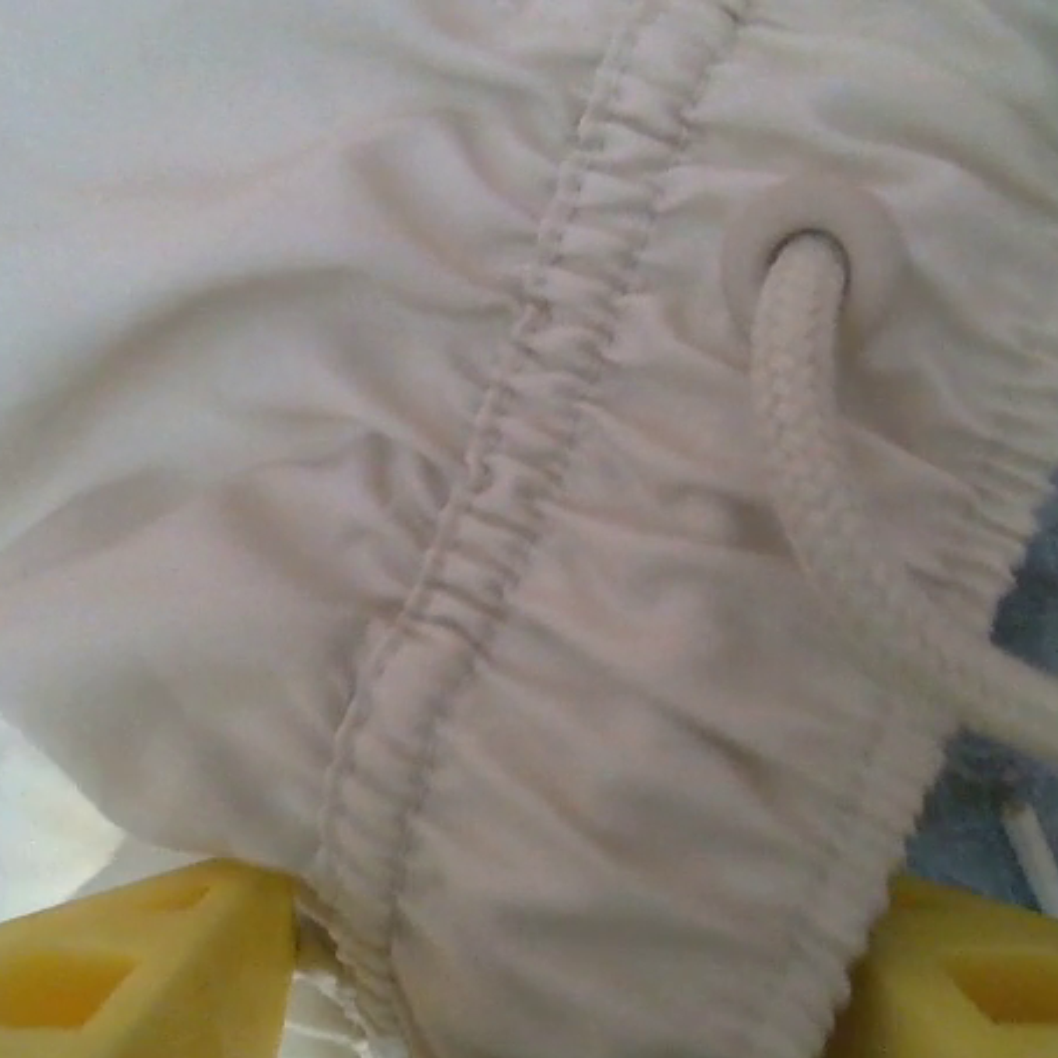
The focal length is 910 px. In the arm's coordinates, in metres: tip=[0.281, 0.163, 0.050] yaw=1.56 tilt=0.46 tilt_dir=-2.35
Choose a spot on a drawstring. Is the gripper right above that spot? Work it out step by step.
Drawstring: pixel (828, 467)
Spot straight below the gripper: (537, 894)
Error right in the image: about 0.027 m
Error up in the image: about 0.045 m
Image right, in the arm's axes = (cos(yaw), sin(yaw)) = (cos(1.56), sin(1.56)) = (0.011, 1.000)
Image up, in the arm's axes = (-sin(yaw), cos(yaw)) = (-1.000, 0.011)
Move = error right * image right + error up * image up = 0.027 * (0.011, 1.000) + 0.045 * (-1.000, 0.011) = (-0.045, 0.027) m
Target = tip + move = (0.281, 0.163) + (-0.045, 0.027) = (0.236, 0.190) m
Distance to move = sqrt((-0.045)^2 + 0.027^2) = 0.052 m
Lined up (within 0.02 m)? 0.052 >= 0.02, so no
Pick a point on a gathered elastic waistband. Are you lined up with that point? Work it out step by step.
Gathered elastic waistband: pixel (548, 770)
Spot straight below the gripper: (537, 894)
Error right in the image: about 0.006 m
Error up in the image: about 0.020 m
Image right, in the arm's axes = (cos(yaw), sin(yaw)) = (cos(1.56), sin(1.56)) = (0.011, 1.000)
Image up, in the arm's axes = (-sin(yaw), cos(yaw)) = (-1.000, 0.011)
Move = error right * image right + error up * image up = 0.006 * (0.011, 1.000) + 0.020 * (-1.000, 0.011) = (-0.020, 0.006) m
Target = tip + move = (0.281, 0.163) + (-0.020, 0.006) = (0.261, 0.169) m
Distance to move = sqrt((-0.020)^2 + 0.006^2) = 0.021 m
Lined up (within 0.02 m)? 0.021 >= 0.02, so no
